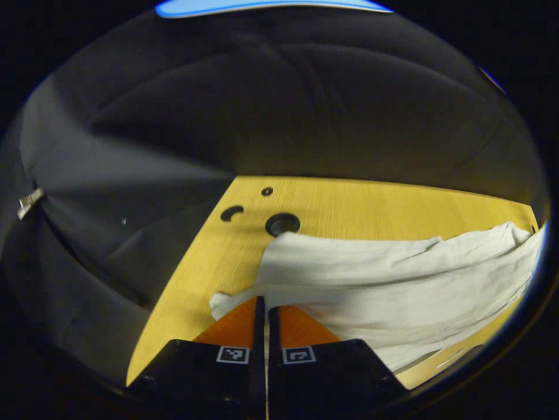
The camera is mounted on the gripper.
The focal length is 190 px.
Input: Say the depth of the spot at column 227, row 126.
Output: Approximately 24.9 cm.
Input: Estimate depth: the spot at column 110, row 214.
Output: Approximately 31.4 cm.
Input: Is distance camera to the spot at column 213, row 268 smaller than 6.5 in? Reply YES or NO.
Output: NO.
